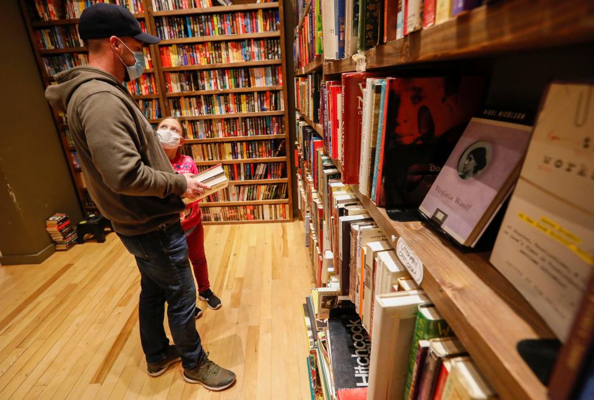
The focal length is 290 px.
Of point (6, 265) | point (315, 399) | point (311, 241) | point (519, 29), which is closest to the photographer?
point (519, 29)

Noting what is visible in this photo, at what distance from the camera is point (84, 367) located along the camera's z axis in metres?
1.66

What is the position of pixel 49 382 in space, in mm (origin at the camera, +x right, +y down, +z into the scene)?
(-1360, 1004, 1584)

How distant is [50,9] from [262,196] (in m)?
2.81

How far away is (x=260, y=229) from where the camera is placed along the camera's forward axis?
3307mm

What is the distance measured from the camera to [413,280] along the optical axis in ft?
1.79

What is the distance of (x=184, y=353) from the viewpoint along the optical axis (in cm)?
150

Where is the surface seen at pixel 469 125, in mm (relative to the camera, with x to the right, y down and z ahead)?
(325, -139, 541)

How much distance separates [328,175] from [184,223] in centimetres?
104

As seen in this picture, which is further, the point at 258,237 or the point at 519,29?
the point at 258,237

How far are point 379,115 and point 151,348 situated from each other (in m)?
1.70

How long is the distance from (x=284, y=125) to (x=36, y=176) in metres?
2.51

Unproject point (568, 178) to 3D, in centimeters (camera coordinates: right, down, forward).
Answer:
(29, -2, 30)

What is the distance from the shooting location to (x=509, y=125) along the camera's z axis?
0.45 m

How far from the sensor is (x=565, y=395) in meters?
0.23

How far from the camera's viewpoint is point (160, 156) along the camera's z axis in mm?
1220

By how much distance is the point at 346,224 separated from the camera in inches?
32.3

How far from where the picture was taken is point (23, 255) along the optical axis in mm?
2701

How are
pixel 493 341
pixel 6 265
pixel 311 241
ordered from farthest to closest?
pixel 6 265, pixel 311 241, pixel 493 341

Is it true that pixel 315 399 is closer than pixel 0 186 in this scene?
Yes

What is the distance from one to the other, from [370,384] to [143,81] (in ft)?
11.5

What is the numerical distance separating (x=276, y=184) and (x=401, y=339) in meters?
3.00

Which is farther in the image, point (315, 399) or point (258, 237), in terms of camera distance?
point (258, 237)
